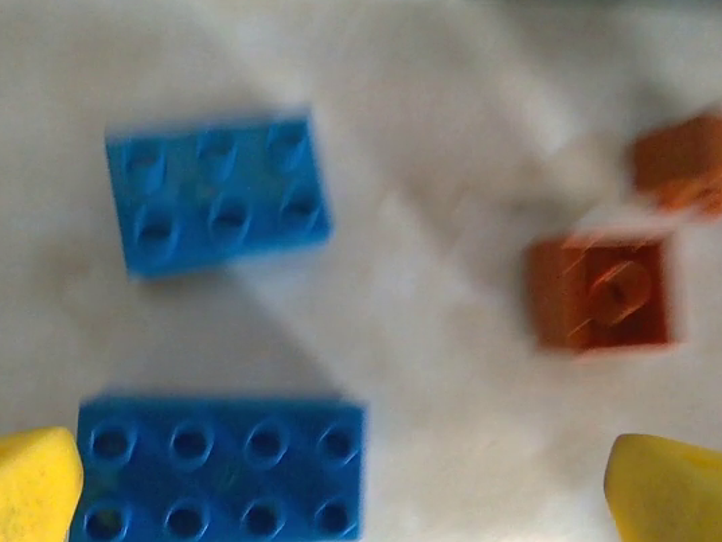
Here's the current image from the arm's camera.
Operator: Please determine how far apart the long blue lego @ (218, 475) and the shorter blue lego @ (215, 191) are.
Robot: Approximately 2.4 inches
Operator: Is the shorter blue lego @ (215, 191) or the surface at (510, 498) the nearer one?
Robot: The shorter blue lego @ (215, 191)
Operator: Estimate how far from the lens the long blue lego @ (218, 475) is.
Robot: Approximately 4.3 inches
